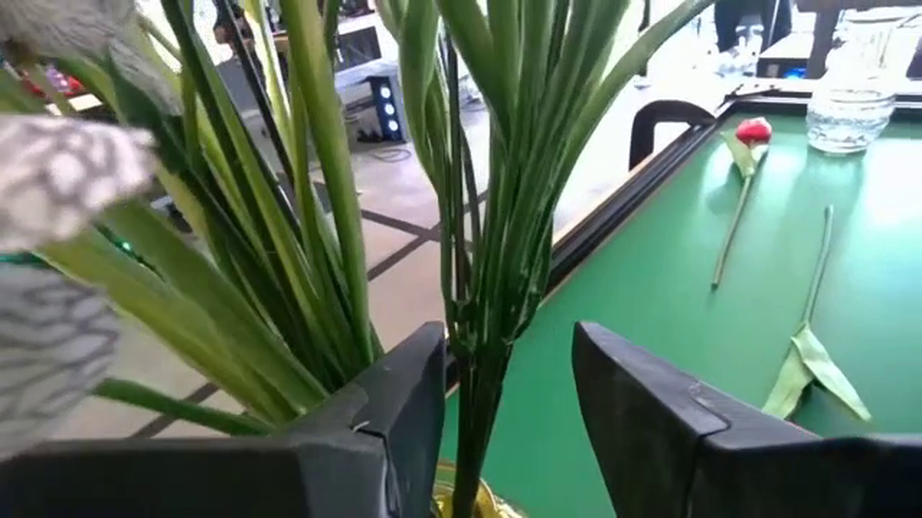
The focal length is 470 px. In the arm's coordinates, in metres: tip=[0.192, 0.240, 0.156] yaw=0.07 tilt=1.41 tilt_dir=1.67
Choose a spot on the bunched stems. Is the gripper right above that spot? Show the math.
Bunched stems: at (483, 317)
Spot straight below the gripper: (509, 344)
Gap right in the image ≈ -0.004 m
Gap up in the image ≈ -0.005 m (measured parallel to the ground, though from here the point appears above the landing spot)
Image right, in the arm's axes = (cos(yaw), sin(yaw)) = (cos(0.07), sin(0.07)) = (0.998, 0.070)
Image up, in the arm's axes = (-sin(yaw), cos(yaw)) = (-0.070, 0.998)
Move = gap right × image right + gap up × image up = -0.004 × (0.998, 0.070) + (-0.005) × (-0.070, 0.998) = (-0.004, -0.005) m
Goal = tip + move = (0.192, 0.240) + (-0.004, -0.005) = (0.188, 0.235) m
Distance to move = √((-0.004)² + (-0.005)²) = 0.006 m
Lined up (within 0.02 m)? 0.006 < 0.02, so yes
